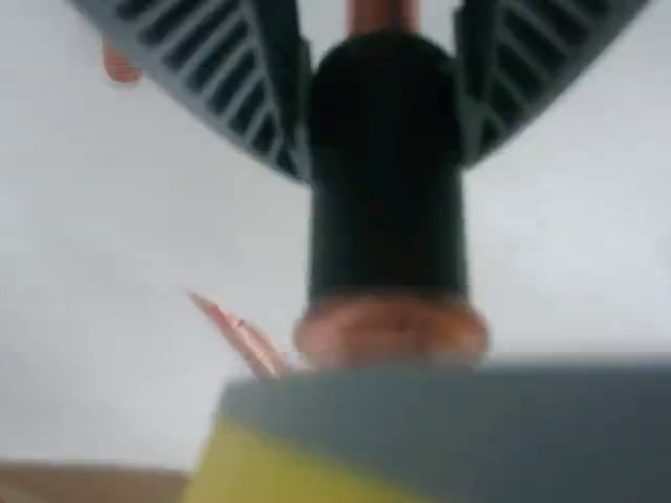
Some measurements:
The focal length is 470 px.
Input: Which is further off, the spot at pixel column 147, row 456 or the spot at pixel column 263, row 345?
Output: the spot at pixel column 263, row 345
Input: Between the spot at pixel column 263, row 345 and the spot at pixel column 147, row 456, what's the distance?
Output: roughly 7.7 cm
